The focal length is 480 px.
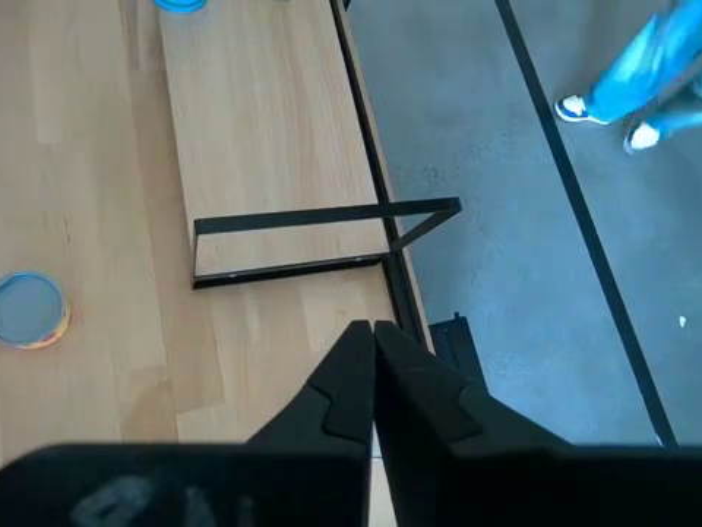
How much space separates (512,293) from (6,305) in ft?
4.952

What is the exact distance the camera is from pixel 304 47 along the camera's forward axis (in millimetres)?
530

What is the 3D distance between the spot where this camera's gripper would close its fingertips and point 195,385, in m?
0.374

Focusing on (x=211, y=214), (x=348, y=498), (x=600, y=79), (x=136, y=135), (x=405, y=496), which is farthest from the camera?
(x=600, y=79)

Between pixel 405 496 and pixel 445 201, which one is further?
pixel 445 201

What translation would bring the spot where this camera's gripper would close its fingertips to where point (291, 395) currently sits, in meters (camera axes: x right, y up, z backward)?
(-0.062, -0.113, -0.355)

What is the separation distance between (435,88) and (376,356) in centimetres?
184.4

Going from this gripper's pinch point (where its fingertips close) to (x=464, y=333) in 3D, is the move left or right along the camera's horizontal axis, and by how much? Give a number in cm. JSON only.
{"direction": "right", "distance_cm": 22.1}

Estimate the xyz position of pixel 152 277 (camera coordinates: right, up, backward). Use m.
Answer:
(-0.194, -0.014, -0.451)

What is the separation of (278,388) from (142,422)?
0.419 ft

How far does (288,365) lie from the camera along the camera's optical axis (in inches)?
18.56

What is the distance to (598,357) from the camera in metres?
1.675

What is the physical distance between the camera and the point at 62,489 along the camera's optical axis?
33 mm

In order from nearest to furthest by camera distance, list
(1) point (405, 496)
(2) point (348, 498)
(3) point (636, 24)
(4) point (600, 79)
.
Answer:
(2) point (348, 498) < (1) point (405, 496) < (4) point (600, 79) < (3) point (636, 24)

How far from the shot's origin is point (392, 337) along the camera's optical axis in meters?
0.093

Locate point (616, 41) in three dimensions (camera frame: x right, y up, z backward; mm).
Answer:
(1194, 1001, -2201)

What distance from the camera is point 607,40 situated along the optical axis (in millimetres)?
2186

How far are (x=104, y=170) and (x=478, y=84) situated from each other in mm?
1685

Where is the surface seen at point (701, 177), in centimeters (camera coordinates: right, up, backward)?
(148.7, 36.5, -210.7)

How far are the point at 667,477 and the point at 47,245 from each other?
500 millimetres

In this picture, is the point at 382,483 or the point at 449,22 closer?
the point at 382,483

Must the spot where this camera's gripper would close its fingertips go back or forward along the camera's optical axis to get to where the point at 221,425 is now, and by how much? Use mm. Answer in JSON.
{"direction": "forward", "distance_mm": 326}

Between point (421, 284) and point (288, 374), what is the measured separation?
43.46 inches

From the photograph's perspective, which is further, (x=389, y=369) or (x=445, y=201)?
(x=445, y=201)

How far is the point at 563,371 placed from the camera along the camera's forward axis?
1.616m

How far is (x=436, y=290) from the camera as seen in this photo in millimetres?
1548

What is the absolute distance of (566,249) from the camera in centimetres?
176.4
